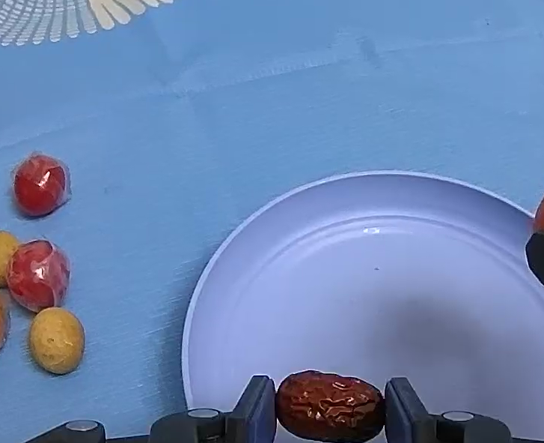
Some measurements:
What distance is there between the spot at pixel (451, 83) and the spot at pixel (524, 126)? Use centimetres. 6.2 centimetres
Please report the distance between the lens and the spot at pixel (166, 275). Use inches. 10.7 inches
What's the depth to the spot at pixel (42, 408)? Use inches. 8.7 inches
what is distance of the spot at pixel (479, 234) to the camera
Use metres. 0.278 metres
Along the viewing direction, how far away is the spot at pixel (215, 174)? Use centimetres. 31.8 centimetres
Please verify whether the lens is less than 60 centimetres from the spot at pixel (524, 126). Yep
